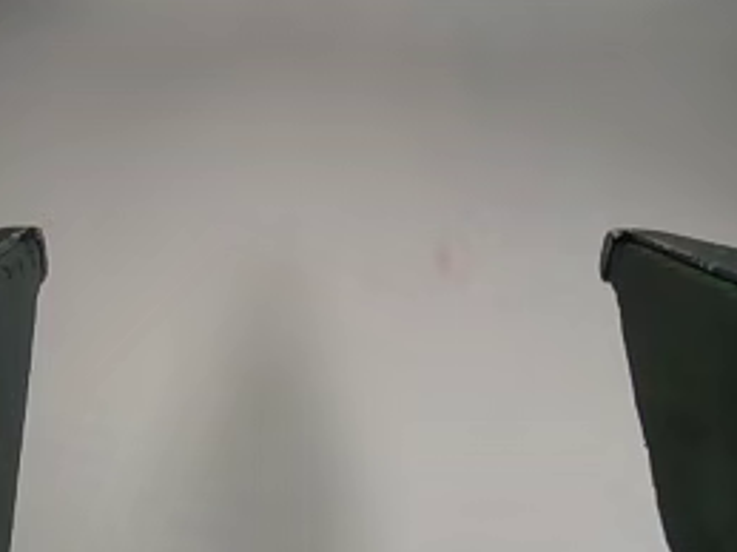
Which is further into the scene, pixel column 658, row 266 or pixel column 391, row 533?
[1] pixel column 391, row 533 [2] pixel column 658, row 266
1
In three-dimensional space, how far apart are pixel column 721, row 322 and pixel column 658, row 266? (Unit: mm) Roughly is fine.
14 millimetres.
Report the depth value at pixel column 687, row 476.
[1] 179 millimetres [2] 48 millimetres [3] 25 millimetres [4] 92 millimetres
4
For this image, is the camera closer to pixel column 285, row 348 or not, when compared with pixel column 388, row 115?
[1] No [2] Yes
2
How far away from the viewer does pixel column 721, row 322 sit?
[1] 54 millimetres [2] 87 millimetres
2
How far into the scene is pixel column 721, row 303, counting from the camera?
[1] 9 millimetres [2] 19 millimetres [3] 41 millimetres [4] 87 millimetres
4
